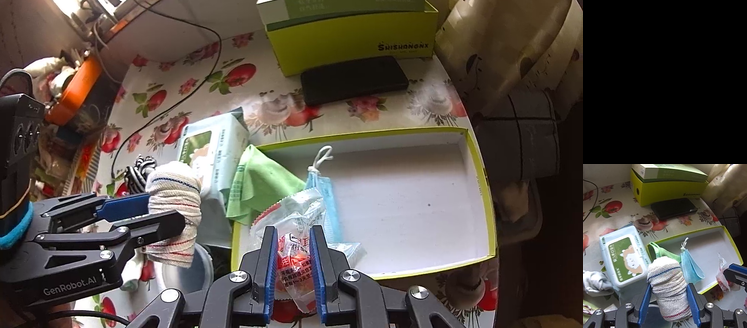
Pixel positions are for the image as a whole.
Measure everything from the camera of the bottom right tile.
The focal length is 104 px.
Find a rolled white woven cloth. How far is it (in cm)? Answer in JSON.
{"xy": [668, 286], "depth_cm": 10.9}
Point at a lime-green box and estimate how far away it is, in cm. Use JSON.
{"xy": [668, 189], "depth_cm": 28.3}
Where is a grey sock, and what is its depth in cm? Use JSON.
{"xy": [596, 283], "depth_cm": 16.8}
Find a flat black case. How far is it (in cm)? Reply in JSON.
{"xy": [673, 208], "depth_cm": 32.5}
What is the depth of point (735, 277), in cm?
12.4
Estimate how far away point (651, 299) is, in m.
0.203
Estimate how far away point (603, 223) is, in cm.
26.1
